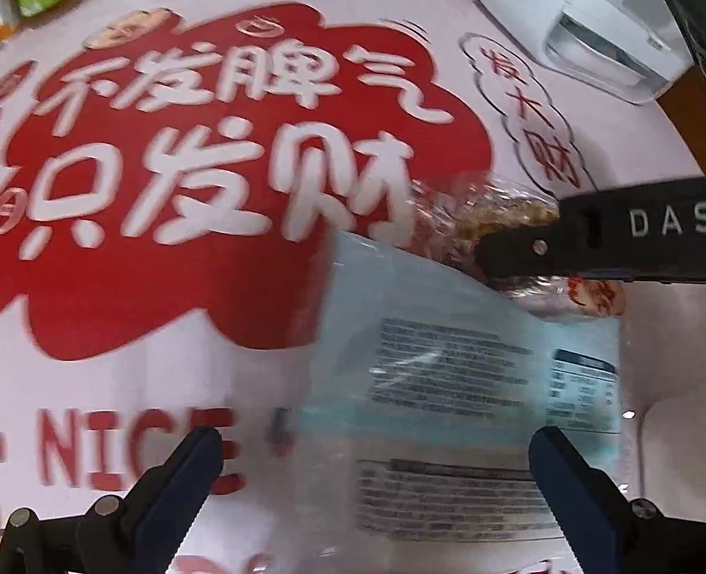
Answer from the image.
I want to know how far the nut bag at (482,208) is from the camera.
14.9 centimetres
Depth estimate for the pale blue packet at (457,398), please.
11.1 centimetres
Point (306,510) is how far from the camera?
10.1 centimetres
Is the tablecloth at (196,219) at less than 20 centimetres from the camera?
yep
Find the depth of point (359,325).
12.1 centimetres
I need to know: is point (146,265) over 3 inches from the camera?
yep
